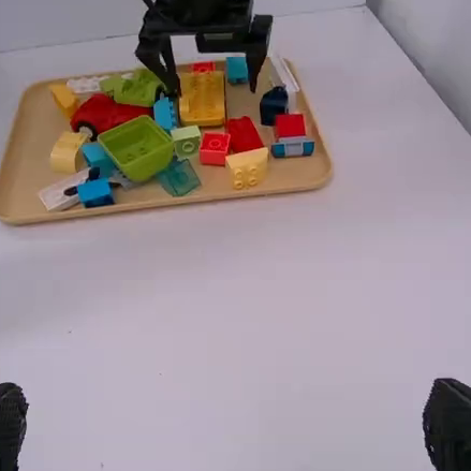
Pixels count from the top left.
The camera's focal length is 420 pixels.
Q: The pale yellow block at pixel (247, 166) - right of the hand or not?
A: yes
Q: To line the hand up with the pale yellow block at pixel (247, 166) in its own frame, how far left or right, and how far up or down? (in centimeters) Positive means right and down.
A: [2.0, 4.2]
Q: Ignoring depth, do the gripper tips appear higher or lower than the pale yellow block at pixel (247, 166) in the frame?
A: lower
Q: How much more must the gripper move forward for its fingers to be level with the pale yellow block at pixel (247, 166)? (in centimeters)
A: 36.8
